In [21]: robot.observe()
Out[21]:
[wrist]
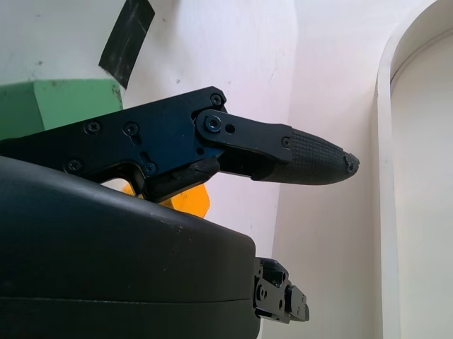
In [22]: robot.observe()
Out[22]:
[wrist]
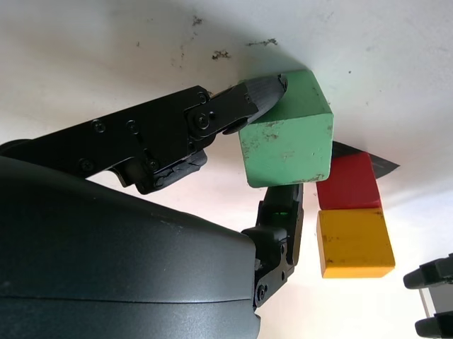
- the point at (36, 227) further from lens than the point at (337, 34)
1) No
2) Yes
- 1
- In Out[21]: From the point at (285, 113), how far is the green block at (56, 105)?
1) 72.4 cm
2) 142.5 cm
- 1
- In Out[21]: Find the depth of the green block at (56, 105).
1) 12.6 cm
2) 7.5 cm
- 1
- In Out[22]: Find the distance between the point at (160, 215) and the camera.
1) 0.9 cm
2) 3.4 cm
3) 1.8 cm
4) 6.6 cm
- 4
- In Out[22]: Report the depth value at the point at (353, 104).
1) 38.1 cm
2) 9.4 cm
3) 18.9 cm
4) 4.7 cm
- 3
